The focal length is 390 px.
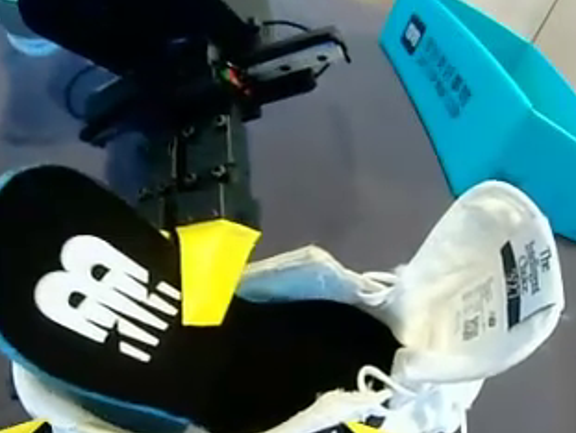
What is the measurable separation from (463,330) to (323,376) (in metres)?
0.065

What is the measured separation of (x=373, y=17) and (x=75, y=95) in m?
0.614

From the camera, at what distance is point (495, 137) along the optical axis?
0.357m

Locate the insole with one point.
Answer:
(104, 304)

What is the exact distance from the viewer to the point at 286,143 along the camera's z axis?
1.222 feet

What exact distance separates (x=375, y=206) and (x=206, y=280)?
0.253 meters

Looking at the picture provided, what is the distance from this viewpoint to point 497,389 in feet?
0.933

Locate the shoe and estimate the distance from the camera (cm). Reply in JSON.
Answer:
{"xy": [319, 383], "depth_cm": 15.5}

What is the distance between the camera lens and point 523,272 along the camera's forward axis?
0.412ft

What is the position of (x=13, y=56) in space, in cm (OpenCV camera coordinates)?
(-31.3, -21.6, 36.4)

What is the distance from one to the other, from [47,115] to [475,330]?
0.375m

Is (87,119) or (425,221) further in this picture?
(425,221)

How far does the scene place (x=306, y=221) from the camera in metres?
0.320

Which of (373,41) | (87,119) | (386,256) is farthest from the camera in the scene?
(373,41)

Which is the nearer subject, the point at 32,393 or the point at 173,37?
the point at 32,393

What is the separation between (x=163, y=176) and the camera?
15.3 cm

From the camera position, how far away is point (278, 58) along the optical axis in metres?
0.139

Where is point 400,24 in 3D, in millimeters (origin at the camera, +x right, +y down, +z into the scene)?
(191, -304, 550)

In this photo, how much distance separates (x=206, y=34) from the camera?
145mm
